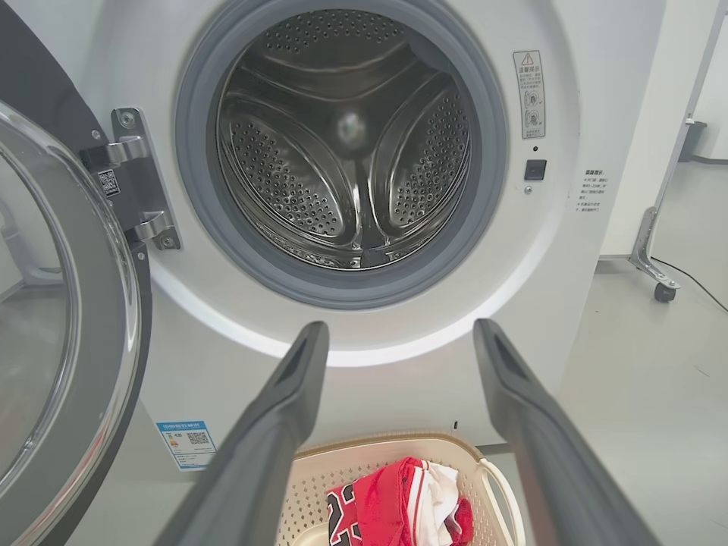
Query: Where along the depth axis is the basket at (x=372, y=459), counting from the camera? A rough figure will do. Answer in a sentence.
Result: The depth at the basket at (x=372, y=459) is 0.48 m.
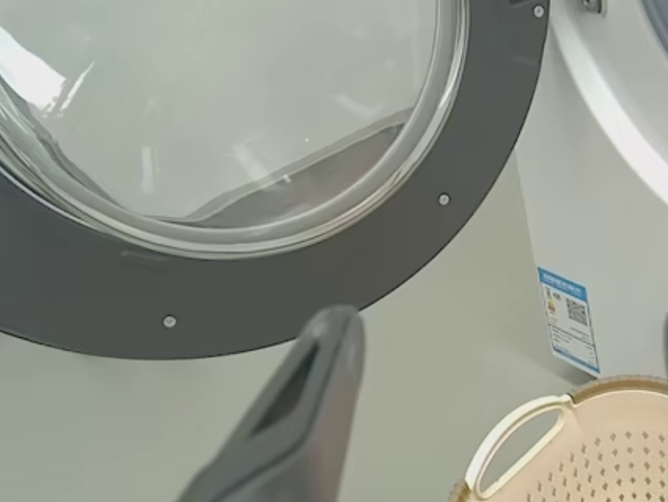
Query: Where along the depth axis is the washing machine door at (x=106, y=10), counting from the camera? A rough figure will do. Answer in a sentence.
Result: The depth at the washing machine door at (x=106, y=10) is 0.43 m.
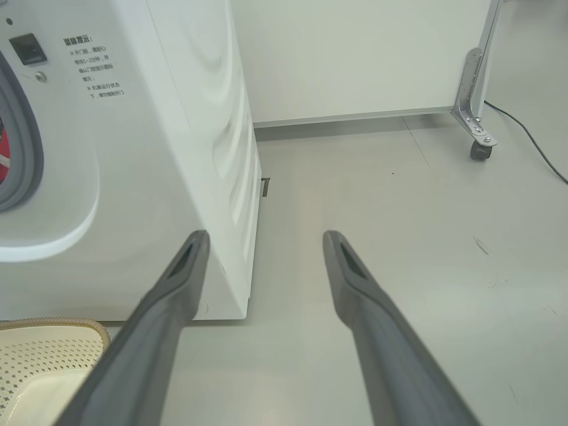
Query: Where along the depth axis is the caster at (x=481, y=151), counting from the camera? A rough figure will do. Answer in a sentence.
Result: The depth at the caster at (x=481, y=151) is 0.83 m.
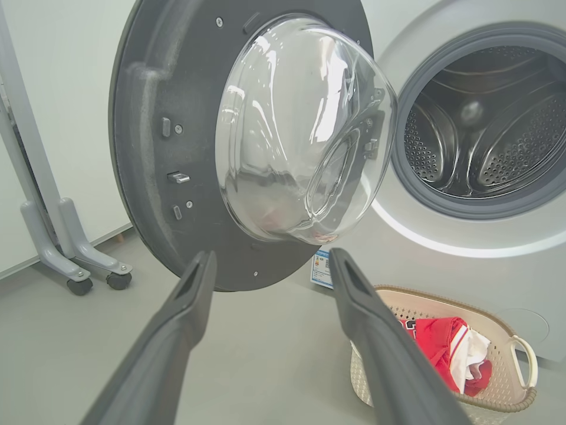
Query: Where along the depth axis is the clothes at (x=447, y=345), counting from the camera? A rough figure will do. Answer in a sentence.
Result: The depth at the clothes at (x=447, y=345) is 0.54 m.
